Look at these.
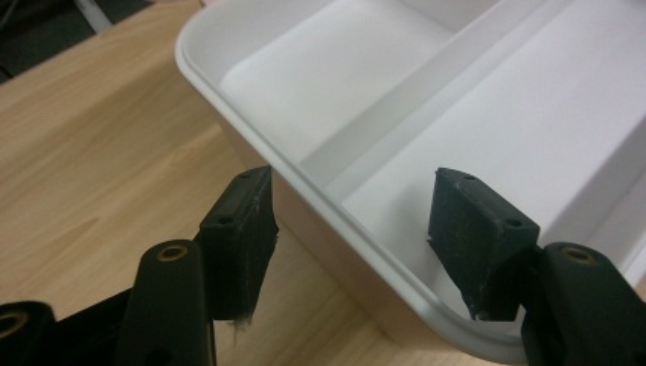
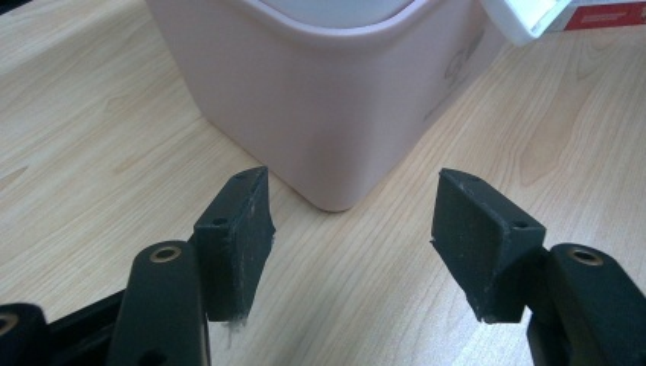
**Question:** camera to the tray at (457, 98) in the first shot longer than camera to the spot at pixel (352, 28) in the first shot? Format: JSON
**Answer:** {"value": false}

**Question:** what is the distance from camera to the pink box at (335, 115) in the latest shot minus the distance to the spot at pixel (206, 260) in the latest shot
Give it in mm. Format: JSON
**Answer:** {"value_mm": 59}

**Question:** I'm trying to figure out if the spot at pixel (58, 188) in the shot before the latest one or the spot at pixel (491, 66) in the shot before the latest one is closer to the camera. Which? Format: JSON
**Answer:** {"value": "spot at pixel (491, 66) in the shot before the latest one"}

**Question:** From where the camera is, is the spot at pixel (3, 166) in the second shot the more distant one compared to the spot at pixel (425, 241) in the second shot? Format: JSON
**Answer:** {"value": true}

